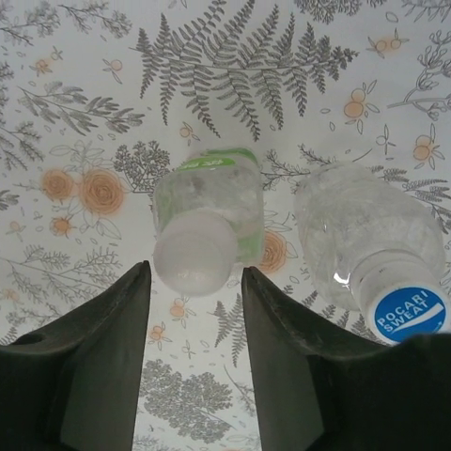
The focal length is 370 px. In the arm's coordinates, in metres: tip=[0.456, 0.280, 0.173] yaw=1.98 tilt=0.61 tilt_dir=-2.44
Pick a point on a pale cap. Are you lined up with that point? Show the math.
Pale cap: at (195, 248)
Going straight down, the gripper lands at: (195, 271)
Error right in the image ≈ 0.000 m
Error up in the image ≈ 0.011 m
Image right, in the arm's axes = (cos(yaw), sin(yaw)) = (cos(1.98), sin(1.98)) = (-0.398, 0.917)
Image up, in the arm's axes = (-sin(yaw), cos(yaw)) = (-0.917, -0.398)
Move = error right × image right + error up × image up = 0.000 × (-0.398, 0.917) + 0.011 × (-0.917, -0.398) = (-0.010, -0.004) m
Goal = tip + move = (0.456, 0.280) + (-0.010, -0.004) = (0.446, 0.276) m
Length of the move = √((-0.010)² + (-0.004)²) = 0.011 m
Lined up (within 0.02 m)? 0.011 < 0.02, so yes
